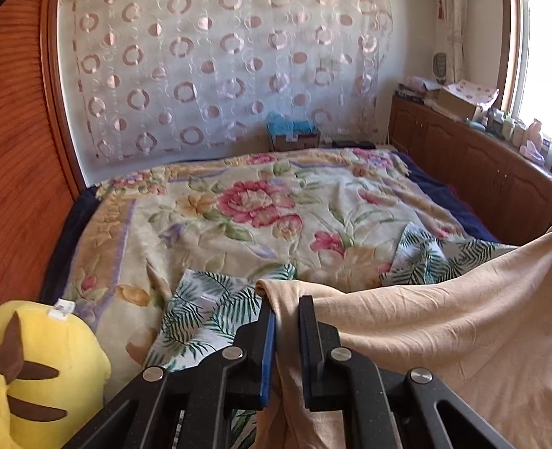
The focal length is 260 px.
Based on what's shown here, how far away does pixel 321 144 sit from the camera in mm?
1716

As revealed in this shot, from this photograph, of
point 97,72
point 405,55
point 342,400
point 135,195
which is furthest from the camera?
point 405,55

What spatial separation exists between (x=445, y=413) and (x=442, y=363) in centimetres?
11.6

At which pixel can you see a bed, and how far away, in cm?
(254, 219), 77.6 cm

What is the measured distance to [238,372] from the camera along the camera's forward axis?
6.8cm

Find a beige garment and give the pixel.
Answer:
(485,337)

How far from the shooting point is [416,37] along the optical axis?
1453mm

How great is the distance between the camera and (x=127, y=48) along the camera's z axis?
1131 mm

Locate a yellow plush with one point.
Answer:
(31, 383)

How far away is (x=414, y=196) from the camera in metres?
0.89

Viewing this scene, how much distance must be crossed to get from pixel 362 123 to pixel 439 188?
41.08 inches

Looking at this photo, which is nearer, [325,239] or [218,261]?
[218,261]

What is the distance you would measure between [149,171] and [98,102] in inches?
35.62

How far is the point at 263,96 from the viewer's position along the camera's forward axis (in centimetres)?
158.9

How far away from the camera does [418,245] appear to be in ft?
2.10

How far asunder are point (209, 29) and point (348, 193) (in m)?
1.32

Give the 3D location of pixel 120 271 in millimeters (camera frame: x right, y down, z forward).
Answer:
(-377, 107, 542)

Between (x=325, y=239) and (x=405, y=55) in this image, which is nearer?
(x=325, y=239)

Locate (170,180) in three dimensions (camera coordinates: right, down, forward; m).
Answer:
(-0.409, -0.175, 0.947)

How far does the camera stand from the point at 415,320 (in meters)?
0.14
